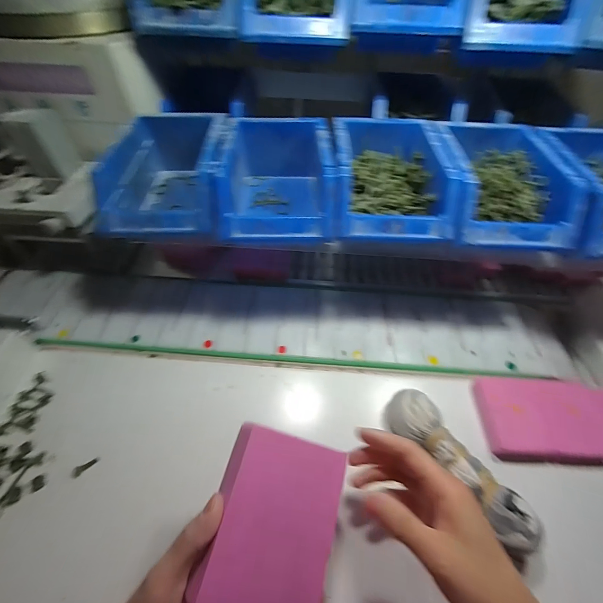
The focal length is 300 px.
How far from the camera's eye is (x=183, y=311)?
0.416m

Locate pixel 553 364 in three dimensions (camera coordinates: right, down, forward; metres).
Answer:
(0.321, 0.080, 0.380)

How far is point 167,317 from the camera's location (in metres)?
0.410

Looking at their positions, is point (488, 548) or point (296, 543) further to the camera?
point (296, 543)

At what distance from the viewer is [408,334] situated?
39.7 cm

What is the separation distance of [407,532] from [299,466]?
0.264ft

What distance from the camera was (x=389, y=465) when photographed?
0.258 meters

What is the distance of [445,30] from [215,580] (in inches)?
21.16

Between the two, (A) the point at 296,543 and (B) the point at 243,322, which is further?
(B) the point at 243,322

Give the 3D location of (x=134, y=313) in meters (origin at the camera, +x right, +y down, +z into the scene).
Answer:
(-0.231, 0.017, 0.413)

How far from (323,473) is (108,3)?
1.888 feet

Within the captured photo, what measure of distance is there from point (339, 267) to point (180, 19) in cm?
36.8

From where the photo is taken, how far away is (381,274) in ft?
1.572

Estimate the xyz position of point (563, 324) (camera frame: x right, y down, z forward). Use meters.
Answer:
(0.374, 0.032, 0.426)

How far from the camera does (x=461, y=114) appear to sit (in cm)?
42.5

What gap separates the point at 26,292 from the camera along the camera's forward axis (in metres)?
0.433

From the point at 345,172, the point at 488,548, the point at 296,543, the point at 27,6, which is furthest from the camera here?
the point at 27,6

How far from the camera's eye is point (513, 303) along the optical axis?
44.3cm

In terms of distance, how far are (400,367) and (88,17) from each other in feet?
2.005

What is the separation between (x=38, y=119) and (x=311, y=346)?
0.452 metres

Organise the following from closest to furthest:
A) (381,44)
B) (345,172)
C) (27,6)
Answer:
(345,172), (27,6), (381,44)

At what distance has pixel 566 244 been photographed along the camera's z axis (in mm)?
316
